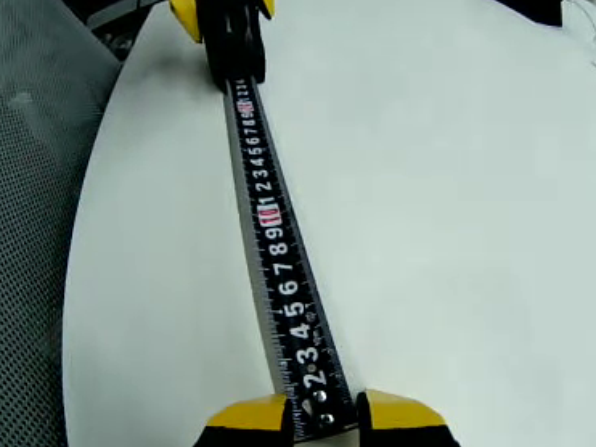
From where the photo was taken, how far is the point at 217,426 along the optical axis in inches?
3.18

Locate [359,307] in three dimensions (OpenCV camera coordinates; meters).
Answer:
(0.027, 0.037, 0.147)

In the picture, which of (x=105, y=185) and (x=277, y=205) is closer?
(x=277, y=205)

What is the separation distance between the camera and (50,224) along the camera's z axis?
0.198 meters

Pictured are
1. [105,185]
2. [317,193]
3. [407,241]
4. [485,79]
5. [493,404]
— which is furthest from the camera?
[485,79]

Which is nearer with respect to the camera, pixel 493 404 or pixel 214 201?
pixel 493 404

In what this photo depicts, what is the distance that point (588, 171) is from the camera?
18.3 centimetres

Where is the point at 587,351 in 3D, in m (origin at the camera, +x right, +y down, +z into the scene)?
(0.144, 0.063, 0.116)

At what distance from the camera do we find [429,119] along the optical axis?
0.219m

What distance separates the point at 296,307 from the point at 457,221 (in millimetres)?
98

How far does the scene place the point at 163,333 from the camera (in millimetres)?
147

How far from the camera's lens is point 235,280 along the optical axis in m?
0.160

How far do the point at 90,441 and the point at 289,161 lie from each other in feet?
0.623

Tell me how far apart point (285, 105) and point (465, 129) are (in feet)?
0.426

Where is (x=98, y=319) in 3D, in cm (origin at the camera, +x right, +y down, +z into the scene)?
(-10.5, 4.9, 15.3)

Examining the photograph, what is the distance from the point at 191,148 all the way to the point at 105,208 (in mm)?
71

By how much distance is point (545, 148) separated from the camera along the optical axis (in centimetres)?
19.8

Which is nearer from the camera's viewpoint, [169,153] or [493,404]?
[493,404]

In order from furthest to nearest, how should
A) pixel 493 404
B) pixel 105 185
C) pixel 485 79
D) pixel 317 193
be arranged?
pixel 485 79
pixel 105 185
pixel 317 193
pixel 493 404

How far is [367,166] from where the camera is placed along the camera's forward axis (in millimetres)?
196

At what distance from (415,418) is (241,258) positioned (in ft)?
0.367

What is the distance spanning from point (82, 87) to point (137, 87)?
0.197 ft

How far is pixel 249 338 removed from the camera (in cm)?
14.3
